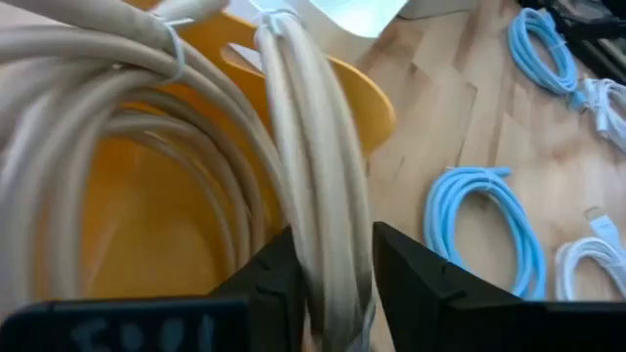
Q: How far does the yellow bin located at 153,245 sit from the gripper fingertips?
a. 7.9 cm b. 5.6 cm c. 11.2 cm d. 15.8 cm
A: c
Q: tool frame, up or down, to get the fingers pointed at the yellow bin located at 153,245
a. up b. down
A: b
